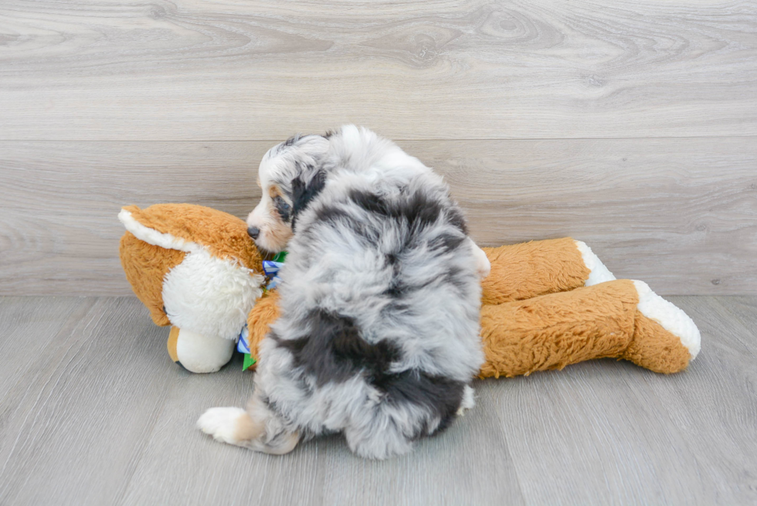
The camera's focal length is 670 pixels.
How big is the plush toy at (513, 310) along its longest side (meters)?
0.586 meters or so.
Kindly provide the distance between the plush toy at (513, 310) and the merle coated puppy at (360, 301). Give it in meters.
I'd say 0.206 meters.
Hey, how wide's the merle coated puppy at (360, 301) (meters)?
It's about 0.168 meters across.
